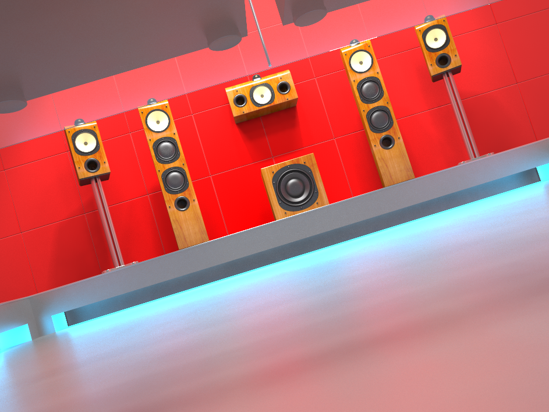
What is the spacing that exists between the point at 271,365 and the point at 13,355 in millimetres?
1975

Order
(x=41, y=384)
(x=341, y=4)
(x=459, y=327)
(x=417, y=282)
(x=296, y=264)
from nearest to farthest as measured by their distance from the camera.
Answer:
(x=459, y=327), (x=341, y=4), (x=417, y=282), (x=41, y=384), (x=296, y=264)

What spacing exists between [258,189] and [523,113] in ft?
7.04

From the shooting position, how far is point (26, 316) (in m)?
3.01

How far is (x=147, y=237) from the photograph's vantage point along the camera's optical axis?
3.92 meters

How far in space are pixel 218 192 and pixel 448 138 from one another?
1.83 meters

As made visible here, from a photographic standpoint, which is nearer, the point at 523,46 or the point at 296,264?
the point at 296,264

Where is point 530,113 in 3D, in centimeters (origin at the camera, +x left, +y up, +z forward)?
(-199, 72, 403)

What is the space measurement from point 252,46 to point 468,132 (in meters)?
2.98

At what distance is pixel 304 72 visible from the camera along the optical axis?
158 inches

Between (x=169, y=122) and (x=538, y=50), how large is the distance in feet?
9.61

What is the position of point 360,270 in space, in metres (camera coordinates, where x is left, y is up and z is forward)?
(-0.25, -0.19, 1.49)

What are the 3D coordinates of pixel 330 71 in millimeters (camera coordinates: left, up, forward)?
(-441, 1051, 4026)

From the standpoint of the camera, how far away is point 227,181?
3.96 m

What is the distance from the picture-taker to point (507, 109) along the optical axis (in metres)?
4.03

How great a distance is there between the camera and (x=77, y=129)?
11.2ft

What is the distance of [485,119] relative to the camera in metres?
4.02

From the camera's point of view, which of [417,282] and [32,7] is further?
[417,282]

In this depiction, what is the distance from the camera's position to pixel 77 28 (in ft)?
2.03

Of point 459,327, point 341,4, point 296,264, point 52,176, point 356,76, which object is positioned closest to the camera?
point 459,327

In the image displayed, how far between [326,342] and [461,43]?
3.89 meters

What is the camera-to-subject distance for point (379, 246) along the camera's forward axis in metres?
2.14

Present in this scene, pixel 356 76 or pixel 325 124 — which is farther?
pixel 325 124
